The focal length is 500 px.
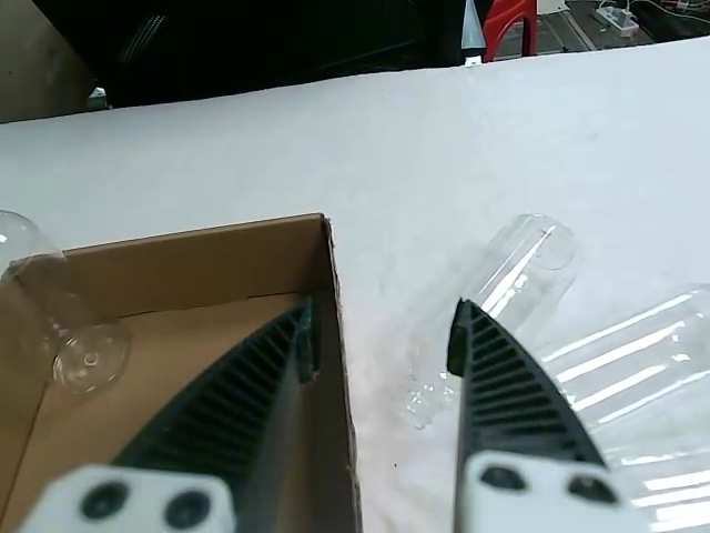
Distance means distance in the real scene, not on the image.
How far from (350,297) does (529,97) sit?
0.796 feet

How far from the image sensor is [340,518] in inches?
7.96

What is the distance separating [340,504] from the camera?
0.674ft

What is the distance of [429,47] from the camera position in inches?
22.64

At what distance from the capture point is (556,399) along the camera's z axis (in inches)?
3.69

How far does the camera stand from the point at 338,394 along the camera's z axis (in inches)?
9.47

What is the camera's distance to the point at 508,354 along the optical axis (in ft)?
0.36

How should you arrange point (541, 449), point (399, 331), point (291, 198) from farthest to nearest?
point (291, 198), point (399, 331), point (541, 449)

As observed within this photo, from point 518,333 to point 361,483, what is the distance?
0.352 ft

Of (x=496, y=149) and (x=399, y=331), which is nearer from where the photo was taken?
(x=399, y=331)

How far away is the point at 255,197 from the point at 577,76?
286 mm

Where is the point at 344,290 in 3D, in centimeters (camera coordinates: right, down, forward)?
(-1.2, 1.3, 28.5)

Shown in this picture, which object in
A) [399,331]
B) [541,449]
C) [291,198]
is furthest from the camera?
[291,198]

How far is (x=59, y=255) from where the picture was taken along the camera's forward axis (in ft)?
0.79

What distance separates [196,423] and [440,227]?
24.2cm

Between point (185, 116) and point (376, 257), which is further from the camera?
point (185, 116)

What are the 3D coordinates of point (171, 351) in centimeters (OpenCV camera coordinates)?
(-10.3, 4.5, 26.7)

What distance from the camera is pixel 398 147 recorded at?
375 millimetres

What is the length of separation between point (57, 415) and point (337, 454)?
0.469ft

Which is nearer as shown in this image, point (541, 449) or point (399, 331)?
point (541, 449)

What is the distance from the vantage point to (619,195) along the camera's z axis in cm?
31.6

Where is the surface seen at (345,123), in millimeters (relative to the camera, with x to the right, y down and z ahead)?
(-16, -115, 403)

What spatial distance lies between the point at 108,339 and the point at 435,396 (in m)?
0.18
